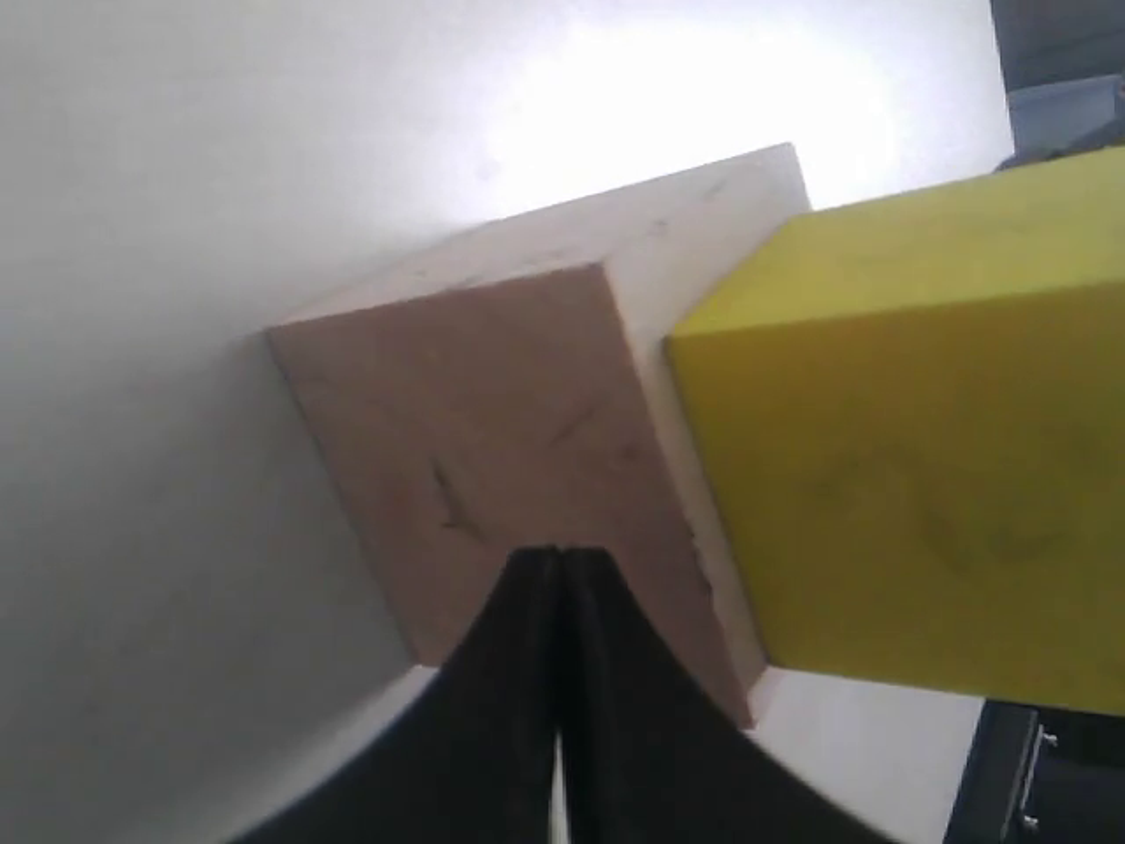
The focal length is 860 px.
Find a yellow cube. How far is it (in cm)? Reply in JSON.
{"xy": [900, 378], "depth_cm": 11.1}
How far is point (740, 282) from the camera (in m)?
0.141
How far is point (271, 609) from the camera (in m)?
0.164
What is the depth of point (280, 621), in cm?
16.5
